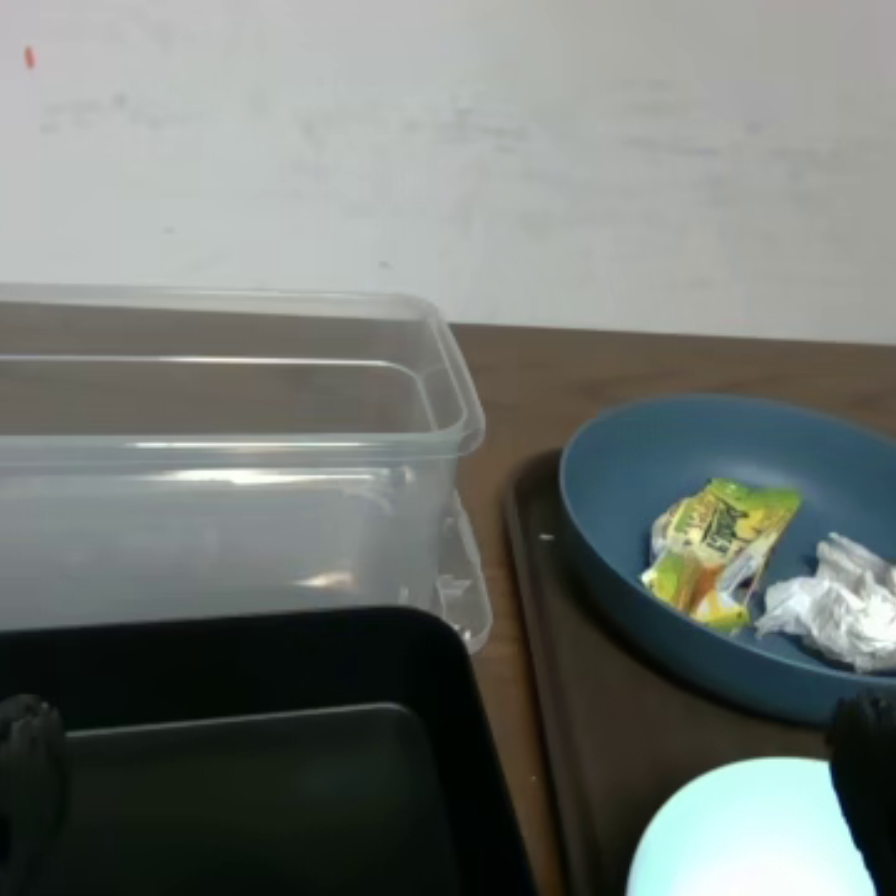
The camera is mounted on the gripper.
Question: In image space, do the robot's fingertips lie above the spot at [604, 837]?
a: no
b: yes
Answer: b

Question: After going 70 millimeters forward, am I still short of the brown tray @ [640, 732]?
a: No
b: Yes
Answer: b

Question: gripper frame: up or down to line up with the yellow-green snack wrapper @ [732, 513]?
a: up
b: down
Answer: b

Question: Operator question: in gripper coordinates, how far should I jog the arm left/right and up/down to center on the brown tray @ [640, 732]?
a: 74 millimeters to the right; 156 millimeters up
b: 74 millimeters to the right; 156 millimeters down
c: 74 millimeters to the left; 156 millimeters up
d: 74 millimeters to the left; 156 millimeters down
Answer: b

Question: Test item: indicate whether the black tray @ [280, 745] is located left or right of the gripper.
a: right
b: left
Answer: b

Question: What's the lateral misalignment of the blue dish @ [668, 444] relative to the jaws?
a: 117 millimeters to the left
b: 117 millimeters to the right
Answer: b

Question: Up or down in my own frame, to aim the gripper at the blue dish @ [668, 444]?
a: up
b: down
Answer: b

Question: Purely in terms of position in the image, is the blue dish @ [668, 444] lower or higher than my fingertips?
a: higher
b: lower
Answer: a

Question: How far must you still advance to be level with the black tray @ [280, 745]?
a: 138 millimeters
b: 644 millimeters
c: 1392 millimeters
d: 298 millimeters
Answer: a

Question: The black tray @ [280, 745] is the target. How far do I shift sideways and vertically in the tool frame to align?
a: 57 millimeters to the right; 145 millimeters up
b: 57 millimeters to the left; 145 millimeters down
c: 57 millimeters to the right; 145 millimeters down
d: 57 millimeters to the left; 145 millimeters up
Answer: b

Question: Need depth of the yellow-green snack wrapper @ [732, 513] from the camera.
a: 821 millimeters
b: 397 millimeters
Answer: b

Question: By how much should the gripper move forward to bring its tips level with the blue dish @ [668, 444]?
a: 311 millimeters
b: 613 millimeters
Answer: a

